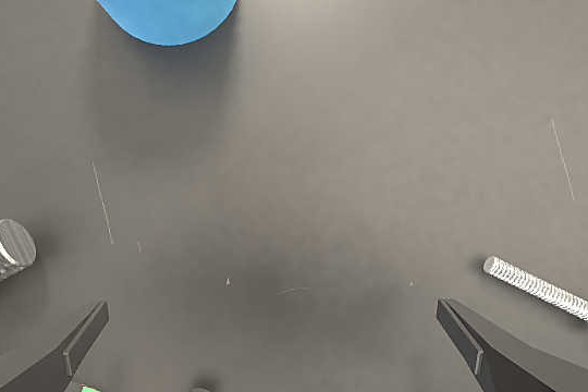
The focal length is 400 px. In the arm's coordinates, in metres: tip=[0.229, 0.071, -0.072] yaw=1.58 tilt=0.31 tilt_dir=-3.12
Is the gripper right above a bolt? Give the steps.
Bolt: pixel (533, 285)
Going straight down, the gripper lands at: (272, 293)
Gap right in the picture: about 0.084 m
Gap up in the picture: about 0.003 m
Picture right, in the arm's axes = (cos(yaw), sin(yaw)) = (cos(1.58), sin(1.58)) = (-0.009, 1.000)
Picture up, in the arm's axes = (-sin(yaw), cos(yaw)) = (-1.000, -0.009)
Move = gap right * picture right + gap up * picture up = 0.084 * (-0.009, 1.000) + 0.003 * (-1.000, -0.009) = (-0.004, 0.084) m
New position = tip + move = (0.229, 0.071) + (-0.004, 0.084) = (0.225, 0.155) m
Length of the move = sqrt((-0.004)^2 + 0.084^2) = 0.084 m
Lined up (within 0.02 m)? 0.084 >= 0.02, so no
